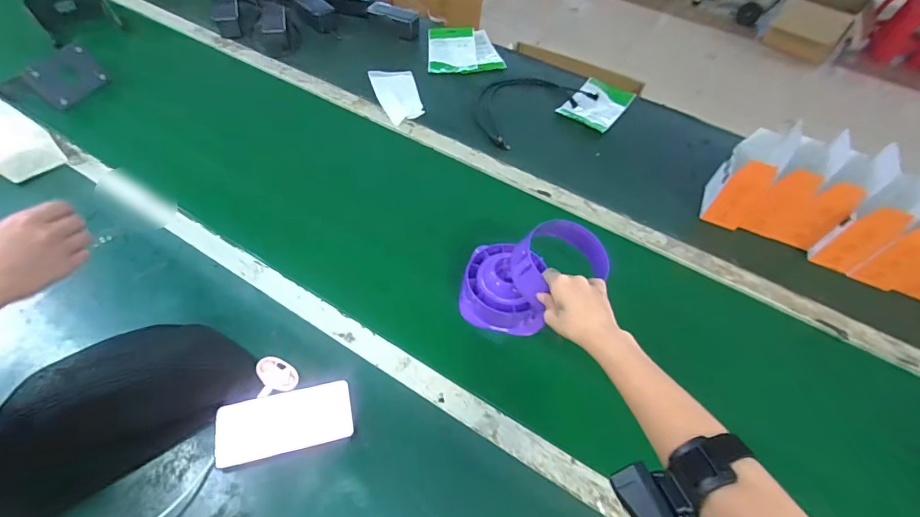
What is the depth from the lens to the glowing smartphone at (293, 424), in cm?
53.7
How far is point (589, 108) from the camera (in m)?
0.99
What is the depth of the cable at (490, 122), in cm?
98.8
